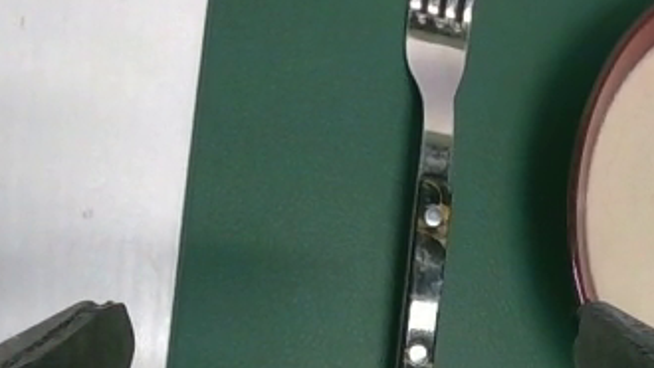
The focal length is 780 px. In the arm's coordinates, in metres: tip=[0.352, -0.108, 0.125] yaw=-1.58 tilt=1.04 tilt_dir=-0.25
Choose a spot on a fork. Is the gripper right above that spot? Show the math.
Fork: pixel (438, 10)
Where the gripper would land: (227, 316)
Error right in the image ~ 0.071 m
Error up in the image ~ 0.108 m
Image right, in the arm's axes = (cos(yaw), sin(yaw)) = (cos(-1.58), sin(-1.58)) = (-0.009, -1.000)
Image up, in the arm's axes = (-sin(yaw), cos(yaw)) = (1.000, -0.009)
Move = error right * image right + error up * image up = 0.071 * (-0.009, -1.000) + 0.108 * (1.000, -0.009) = (0.107, -0.072) m
New position = tip + move = (0.352, -0.108) + (0.107, -0.072) = (0.459, -0.180) m
Distance to move = sqrt(0.107**2 + (-0.072)**2) = 0.129 m
Lined up (within 0.02 m)? 0.129 >= 0.02, so no
